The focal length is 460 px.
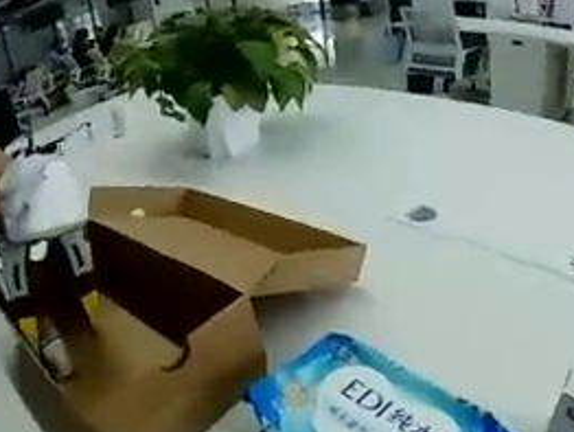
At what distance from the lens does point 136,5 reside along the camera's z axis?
621.2 cm

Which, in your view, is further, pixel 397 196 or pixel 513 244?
pixel 397 196

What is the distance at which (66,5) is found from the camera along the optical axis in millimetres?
5697

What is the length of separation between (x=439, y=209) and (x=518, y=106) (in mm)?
2763

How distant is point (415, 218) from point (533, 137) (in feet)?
1.444

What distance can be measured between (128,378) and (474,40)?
11.333ft

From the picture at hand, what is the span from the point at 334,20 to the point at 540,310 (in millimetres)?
6167

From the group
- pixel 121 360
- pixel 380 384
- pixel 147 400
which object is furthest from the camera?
pixel 121 360

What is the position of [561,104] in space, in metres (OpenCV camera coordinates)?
(2.007, -0.933, 2.958)

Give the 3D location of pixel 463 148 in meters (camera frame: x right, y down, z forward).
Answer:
(0.319, -0.134, 0.802)

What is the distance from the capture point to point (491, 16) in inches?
185.98

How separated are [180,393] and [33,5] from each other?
7.038m

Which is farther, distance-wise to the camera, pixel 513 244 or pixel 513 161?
pixel 513 161

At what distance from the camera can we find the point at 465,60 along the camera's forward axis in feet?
10.116

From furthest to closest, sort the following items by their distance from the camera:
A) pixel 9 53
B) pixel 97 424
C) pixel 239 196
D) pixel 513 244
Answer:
1. pixel 9 53
2. pixel 239 196
3. pixel 513 244
4. pixel 97 424

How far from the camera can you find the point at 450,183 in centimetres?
67.6

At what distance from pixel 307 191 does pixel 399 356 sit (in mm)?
368

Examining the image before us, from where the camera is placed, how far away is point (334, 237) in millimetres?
485

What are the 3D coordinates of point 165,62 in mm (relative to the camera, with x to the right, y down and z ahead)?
(-211, -273, 757)

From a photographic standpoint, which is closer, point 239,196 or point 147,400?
point 147,400

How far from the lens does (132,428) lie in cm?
28.1

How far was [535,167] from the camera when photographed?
0.703 meters

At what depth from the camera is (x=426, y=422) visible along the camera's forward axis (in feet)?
0.915
